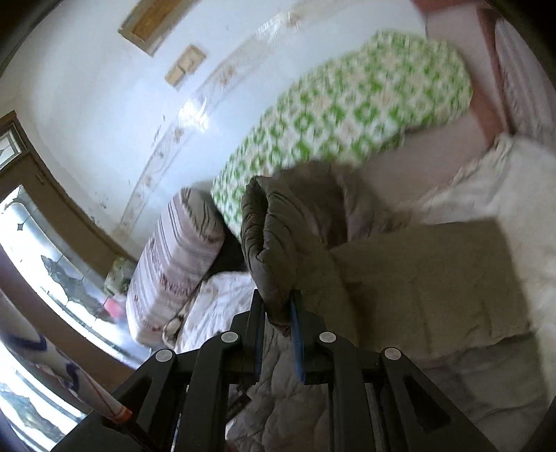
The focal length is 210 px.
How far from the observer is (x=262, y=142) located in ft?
1.434

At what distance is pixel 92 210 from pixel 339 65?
4.744 feet

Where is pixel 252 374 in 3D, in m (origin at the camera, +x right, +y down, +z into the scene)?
(-0.008, 0.046, 0.062)

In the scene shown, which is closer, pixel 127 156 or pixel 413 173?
pixel 413 173

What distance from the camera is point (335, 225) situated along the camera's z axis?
39.3cm

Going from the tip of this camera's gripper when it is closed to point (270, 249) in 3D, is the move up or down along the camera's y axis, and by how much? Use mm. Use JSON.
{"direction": "up", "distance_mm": 32}

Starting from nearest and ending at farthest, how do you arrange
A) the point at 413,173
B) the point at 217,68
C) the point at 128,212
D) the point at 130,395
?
1. the point at 130,395
2. the point at 413,173
3. the point at 217,68
4. the point at 128,212

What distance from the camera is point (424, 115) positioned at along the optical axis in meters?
0.250

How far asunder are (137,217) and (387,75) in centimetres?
125.2

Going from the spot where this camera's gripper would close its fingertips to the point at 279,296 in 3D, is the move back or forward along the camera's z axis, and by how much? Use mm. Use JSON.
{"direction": "back", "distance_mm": 25}

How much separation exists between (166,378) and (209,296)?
71.7 centimetres

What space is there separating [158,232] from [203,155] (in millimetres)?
351

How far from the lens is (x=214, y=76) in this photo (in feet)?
1.802

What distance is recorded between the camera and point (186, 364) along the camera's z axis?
0.063 metres

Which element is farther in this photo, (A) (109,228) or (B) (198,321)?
(A) (109,228)

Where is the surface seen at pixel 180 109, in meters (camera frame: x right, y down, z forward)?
(-0.354, -0.488, 0.636)

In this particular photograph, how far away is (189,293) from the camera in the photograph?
2.432ft

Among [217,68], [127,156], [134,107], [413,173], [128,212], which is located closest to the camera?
[413,173]

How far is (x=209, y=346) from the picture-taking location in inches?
2.68

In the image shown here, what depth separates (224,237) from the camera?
69.5 centimetres

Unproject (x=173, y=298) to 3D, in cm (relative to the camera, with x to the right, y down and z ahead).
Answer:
(-38.0, 22.1, 72.3)

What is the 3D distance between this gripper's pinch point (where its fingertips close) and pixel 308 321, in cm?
4.6

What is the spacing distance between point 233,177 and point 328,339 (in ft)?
1.645

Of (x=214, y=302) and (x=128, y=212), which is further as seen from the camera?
(x=128, y=212)

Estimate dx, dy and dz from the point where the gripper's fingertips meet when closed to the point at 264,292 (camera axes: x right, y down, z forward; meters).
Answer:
(-0.006, -0.011, -0.026)

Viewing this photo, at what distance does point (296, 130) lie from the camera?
1.222ft

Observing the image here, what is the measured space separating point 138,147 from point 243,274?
73.9 centimetres
